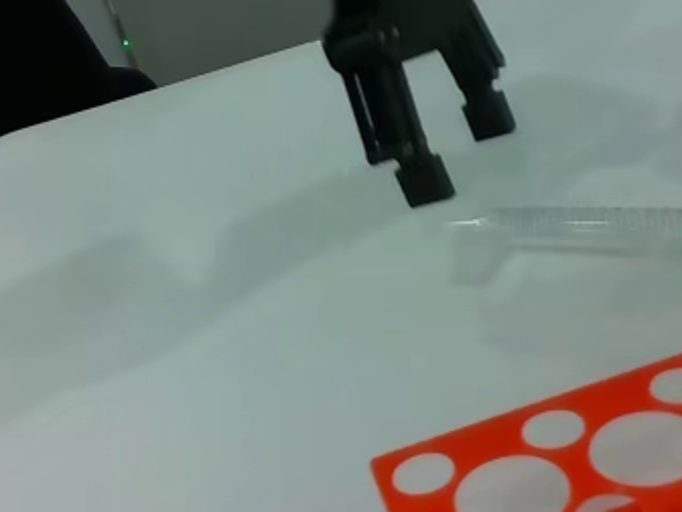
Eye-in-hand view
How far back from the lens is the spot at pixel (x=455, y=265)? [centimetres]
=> 53.9 centimetres
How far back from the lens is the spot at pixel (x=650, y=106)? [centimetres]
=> 62.2 centimetres
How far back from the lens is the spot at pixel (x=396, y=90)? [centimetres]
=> 51.9 centimetres
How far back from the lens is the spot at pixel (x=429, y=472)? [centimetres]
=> 34.8 centimetres
